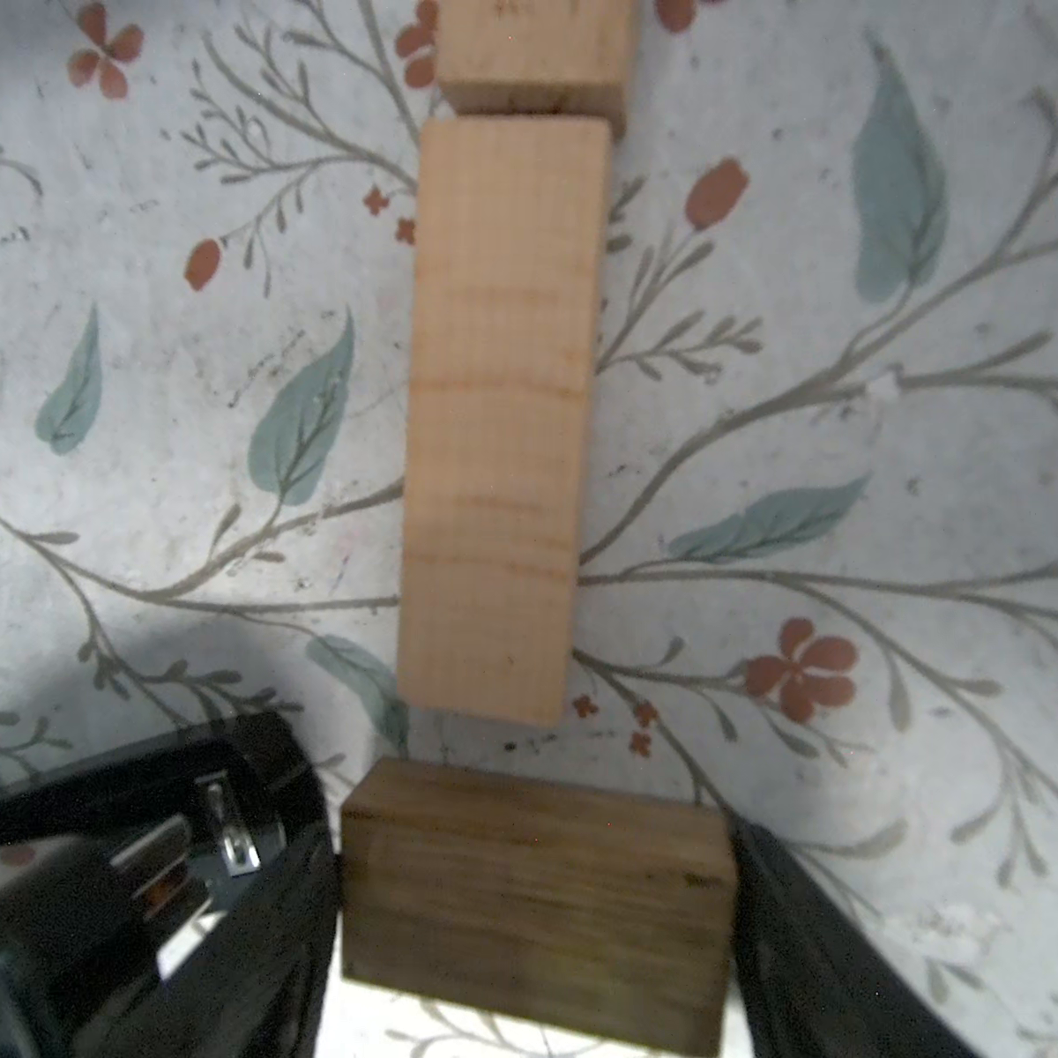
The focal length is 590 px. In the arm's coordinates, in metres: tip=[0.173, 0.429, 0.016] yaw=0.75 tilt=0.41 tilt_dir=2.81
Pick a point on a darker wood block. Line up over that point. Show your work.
Darker wood block: pixel (533, 904)
Going straight down, the gripper lands at: (543, 857)
Error right in the image ≈ 0.000 m
Error up in the image ≈ 0.000 m
Image right, in the arm's axes = (cos(yaw), sin(yaw)) = (cos(0.75), sin(0.75)) = (0.732, 0.682)
Image up, in the arm's axes = (-sin(yaw), cos(yaw)) = (-0.682, 0.732)
Move = error right × image right + error up × image up = 0.000 × (0.732, 0.682) + 0.000 × (-0.682, 0.732) = (0.000, 0.000) m
New position = tip + move = (0.173, 0.429) + (0.000, 0.000) = (0.173, 0.429) m
Distance to move = √(0.000² + 0.000²) = 0.000 m
Lined up already (within 0.02 m)? 0.000 < 0.02, so yes
